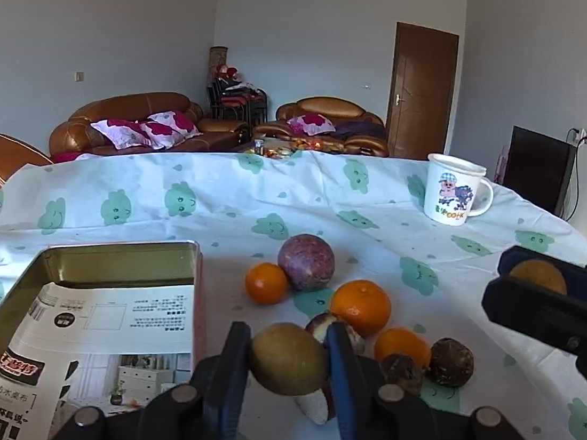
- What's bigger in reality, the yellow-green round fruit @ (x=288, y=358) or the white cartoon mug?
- the white cartoon mug
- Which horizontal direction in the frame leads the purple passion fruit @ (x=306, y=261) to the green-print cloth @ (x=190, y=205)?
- left
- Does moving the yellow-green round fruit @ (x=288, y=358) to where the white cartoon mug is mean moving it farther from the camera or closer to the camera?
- farther
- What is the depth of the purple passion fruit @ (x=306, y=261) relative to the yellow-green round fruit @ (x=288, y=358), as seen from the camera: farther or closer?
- farther
